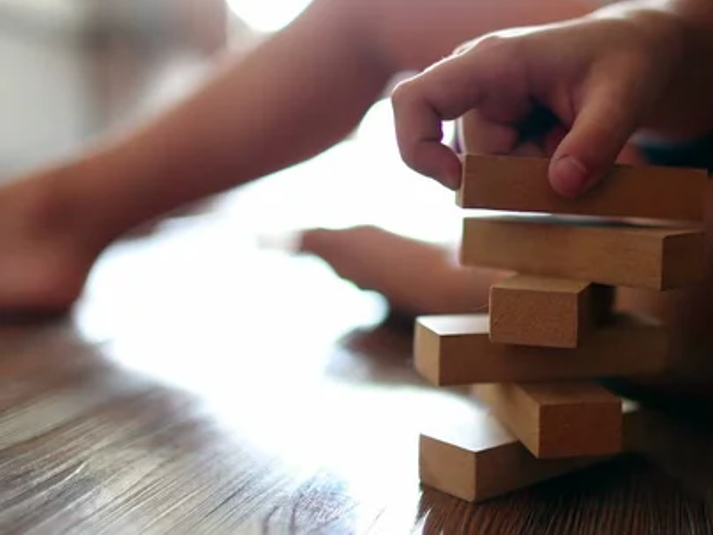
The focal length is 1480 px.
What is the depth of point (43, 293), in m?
0.612
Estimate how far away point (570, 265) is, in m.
0.420
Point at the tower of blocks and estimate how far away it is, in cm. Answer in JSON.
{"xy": [555, 322], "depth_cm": 40.6}
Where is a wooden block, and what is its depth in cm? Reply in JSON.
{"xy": [535, 364], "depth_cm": 42.4}
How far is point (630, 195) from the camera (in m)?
0.421
